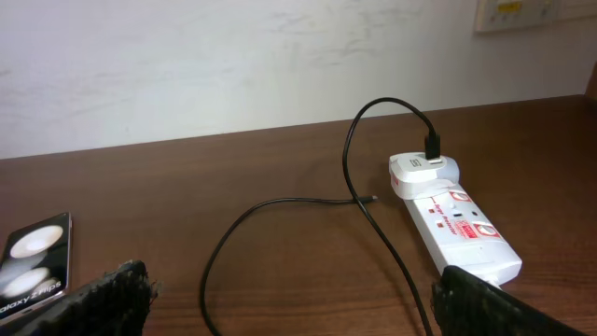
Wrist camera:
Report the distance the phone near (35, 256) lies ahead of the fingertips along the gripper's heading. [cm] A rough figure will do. Roughly 21 centimetres
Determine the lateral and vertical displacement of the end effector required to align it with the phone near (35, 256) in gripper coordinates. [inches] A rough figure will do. 12 inches to the left; 7 inches down
